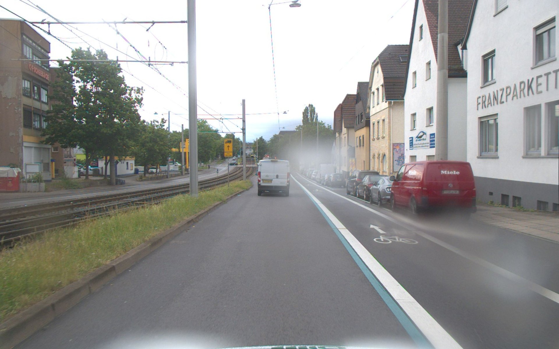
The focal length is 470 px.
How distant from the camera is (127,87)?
53.2 metres

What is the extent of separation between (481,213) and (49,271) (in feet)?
49.6

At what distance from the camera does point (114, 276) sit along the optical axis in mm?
6614

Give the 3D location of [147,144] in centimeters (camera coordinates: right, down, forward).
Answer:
(-2192, -410, 7518)

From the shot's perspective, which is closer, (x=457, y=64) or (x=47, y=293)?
(x=47, y=293)

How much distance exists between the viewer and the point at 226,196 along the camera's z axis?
81.3 ft

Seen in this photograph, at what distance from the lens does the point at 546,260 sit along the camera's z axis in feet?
27.9

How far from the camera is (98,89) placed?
184ft

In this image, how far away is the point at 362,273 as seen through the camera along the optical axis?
24.2ft

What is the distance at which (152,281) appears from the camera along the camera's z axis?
21.7ft

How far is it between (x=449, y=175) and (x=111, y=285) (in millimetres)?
11795

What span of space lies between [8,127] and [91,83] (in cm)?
955

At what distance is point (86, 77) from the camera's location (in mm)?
50469

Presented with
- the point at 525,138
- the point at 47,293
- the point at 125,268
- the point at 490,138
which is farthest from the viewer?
the point at 490,138

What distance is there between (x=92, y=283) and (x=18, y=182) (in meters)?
39.8

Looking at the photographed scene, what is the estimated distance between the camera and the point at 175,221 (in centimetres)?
1248

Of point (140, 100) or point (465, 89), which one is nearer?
point (465, 89)

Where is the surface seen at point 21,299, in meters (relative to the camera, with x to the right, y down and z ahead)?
(-2.81, 1.31, 5.03)

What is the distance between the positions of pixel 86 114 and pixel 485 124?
4332 cm

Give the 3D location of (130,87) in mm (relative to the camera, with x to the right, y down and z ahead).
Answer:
(-19277, -10124, 58987)

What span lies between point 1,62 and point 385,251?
49.9 meters

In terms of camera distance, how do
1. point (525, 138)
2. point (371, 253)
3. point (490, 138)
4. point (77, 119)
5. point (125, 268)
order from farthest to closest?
point (77, 119), point (490, 138), point (525, 138), point (371, 253), point (125, 268)

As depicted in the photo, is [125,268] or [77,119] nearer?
[125,268]
